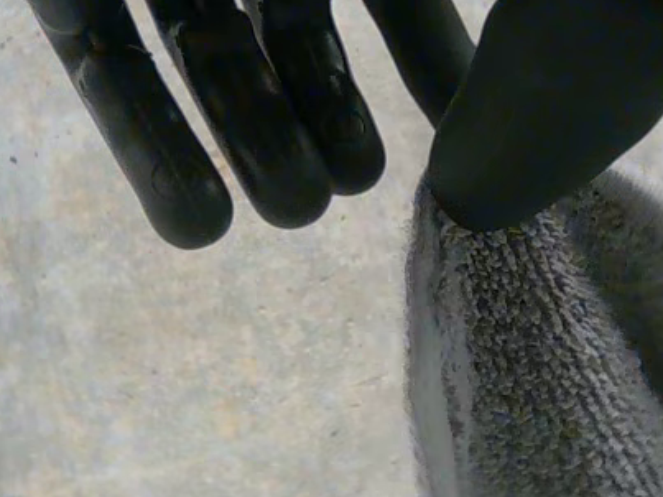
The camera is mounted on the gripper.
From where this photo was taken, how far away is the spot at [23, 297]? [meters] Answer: Estimated at 0.672 m.
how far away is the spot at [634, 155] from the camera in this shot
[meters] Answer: 0.701 m, roughly.
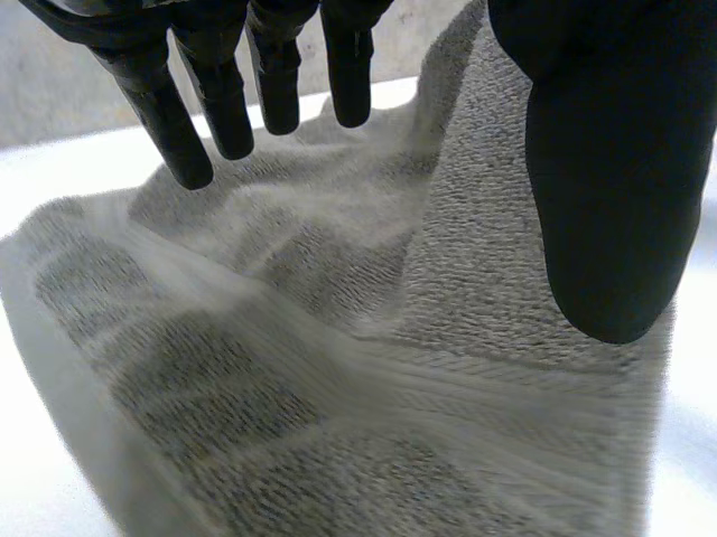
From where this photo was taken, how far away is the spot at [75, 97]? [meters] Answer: Estimated at 0.628 m.
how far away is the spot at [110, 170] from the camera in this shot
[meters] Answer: 0.461 m, roughly.
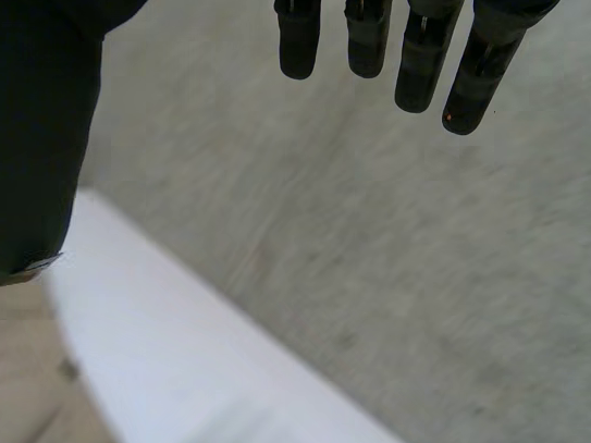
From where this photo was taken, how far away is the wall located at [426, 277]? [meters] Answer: Estimated at 0.618 m.
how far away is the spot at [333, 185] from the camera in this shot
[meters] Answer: 0.667 m, roughly.
